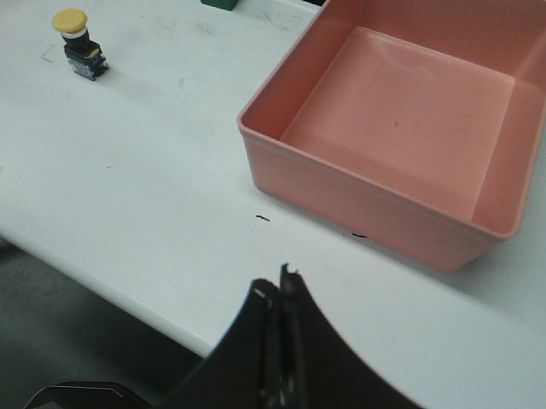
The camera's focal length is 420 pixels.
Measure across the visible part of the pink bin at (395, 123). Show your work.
Physical span: about 25.3 cm
Edge pixels: (243, 135), (540, 135)
Span in the image = 540 - 243 = 297 px
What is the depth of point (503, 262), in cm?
40.5
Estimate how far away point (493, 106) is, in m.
0.506
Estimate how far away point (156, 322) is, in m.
0.374
